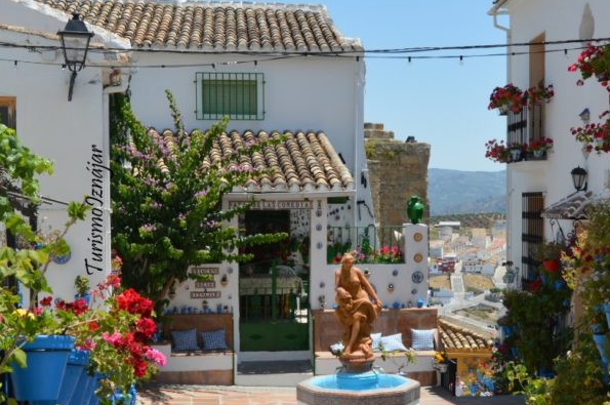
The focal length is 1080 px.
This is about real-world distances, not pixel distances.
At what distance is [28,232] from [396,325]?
47.1ft

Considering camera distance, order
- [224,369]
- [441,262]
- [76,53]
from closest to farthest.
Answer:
[76,53]
[224,369]
[441,262]

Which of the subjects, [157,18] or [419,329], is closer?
[419,329]

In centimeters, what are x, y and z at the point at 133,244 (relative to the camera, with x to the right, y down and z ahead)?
(-262, 65, 1685)

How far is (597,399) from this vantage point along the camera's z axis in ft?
27.8

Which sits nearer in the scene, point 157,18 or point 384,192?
point 157,18

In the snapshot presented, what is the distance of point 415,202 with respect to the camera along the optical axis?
19.2 metres

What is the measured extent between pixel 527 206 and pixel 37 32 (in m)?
8.43

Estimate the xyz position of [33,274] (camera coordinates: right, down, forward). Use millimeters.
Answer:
(-1013, 271, 4124)

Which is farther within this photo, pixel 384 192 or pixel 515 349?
pixel 384 192

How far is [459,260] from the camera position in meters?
51.6

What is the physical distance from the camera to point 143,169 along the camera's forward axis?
17.8 metres

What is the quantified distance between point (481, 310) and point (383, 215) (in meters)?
4.34

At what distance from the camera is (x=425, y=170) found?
28.7 m

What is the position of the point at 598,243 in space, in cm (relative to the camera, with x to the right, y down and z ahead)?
(234, 33, 850)

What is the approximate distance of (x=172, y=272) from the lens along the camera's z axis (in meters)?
17.3

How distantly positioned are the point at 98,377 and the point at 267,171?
523 inches

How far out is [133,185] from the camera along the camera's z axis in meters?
17.4

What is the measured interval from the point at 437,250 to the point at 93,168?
122 ft

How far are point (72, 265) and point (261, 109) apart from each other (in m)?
7.01

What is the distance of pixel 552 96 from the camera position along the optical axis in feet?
53.7

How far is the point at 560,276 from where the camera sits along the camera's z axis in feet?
49.3

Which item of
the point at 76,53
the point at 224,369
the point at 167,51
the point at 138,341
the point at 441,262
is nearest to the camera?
the point at 138,341
